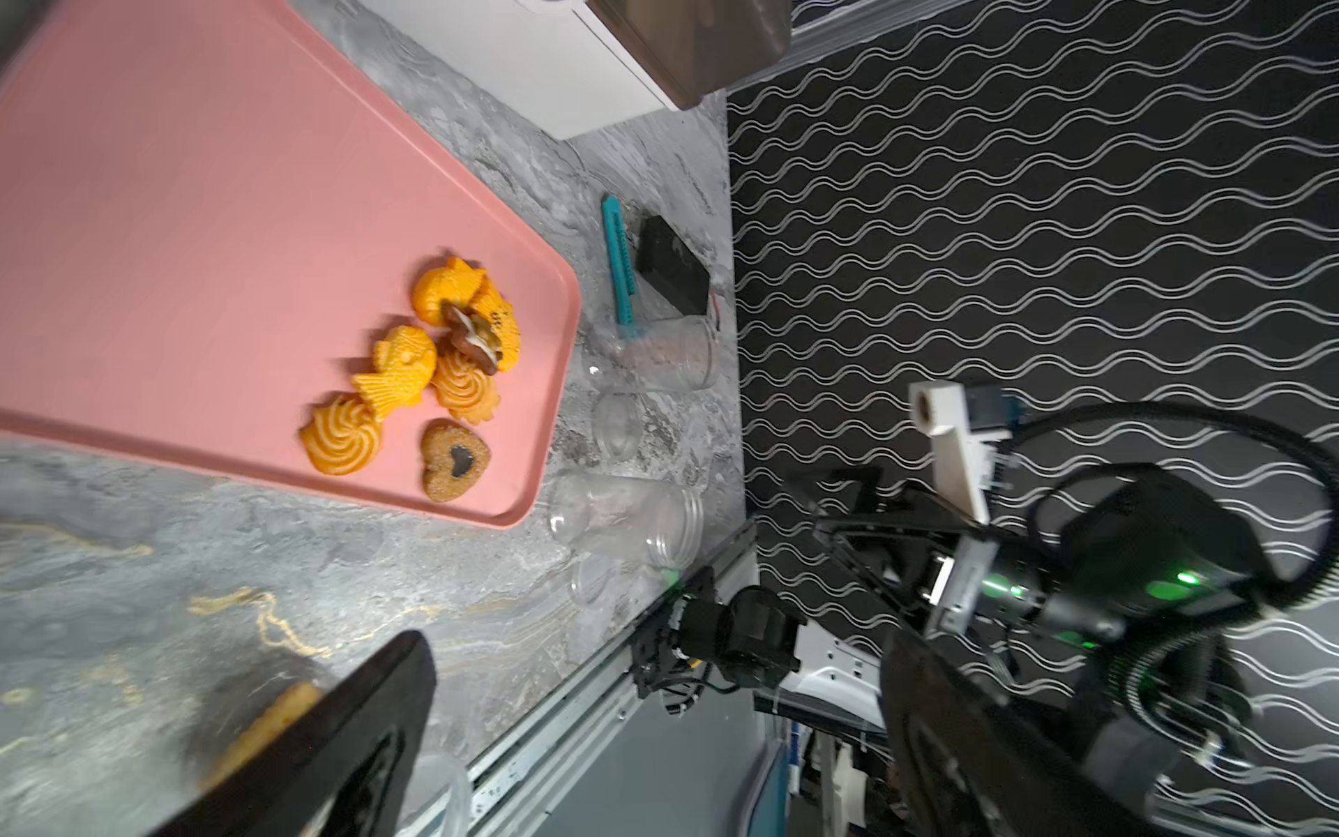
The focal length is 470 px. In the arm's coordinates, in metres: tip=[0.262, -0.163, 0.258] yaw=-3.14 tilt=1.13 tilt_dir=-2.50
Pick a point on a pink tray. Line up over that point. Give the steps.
Pink tray: at (230, 201)
Where the gripper would land: (209, 539)
Error right in the image ≈ -0.005 m (measured parallel to the ground, though from here the point appears right of the landing spot)
Error up in the image ≈ 0.151 m
Image right, in the arm's axes = (cos(yaw), sin(yaw)) = (cos(-3.14), sin(-3.14)) = (-1.000, -0.002)
Image up, in the arm's axes = (-sin(yaw), cos(yaw)) = (0.002, -1.000)
Move = error right · image right + error up · image up = -0.005 · (-1.000, -0.002) + 0.151 · (0.002, -1.000) = (0.005, -0.151) m
Target = tip + move = (0.262, -0.163) + (0.005, -0.151) = (0.267, -0.314) m
Length of the move = √(0.005² + (-0.151)²) = 0.151 m
Lined up already (within 0.02 m)? 0.151 ≥ 0.02, so no
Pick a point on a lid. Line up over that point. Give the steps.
Lid: at (699, 44)
Where the gripper would land: (209, 539)
Error right in the image ≈ 0.167 m
Error up in the image ≈ 0.281 m
Image right, in the arm's axes = (cos(yaw), sin(yaw)) = (cos(-3.14), sin(-3.14)) = (-1.000, -0.002)
Image up, in the arm's axes = (-sin(yaw), cos(yaw)) = (0.002, -1.000)
Move = error right · image right + error up · image up = 0.167 · (-1.000, -0.002) + 0.281 · (0.002, -1.000) = (-0.166, -0.281) m
Target = tip + move = (0.262, -0.163) + (-0.166, -0.281) = (0.096, -0.444) m
Length of the move = √((-0.166)² + (-0.281)²) = 0.326 m
Lined up already (within 0.02 m)? 0.326 ≥ 0.02, so no
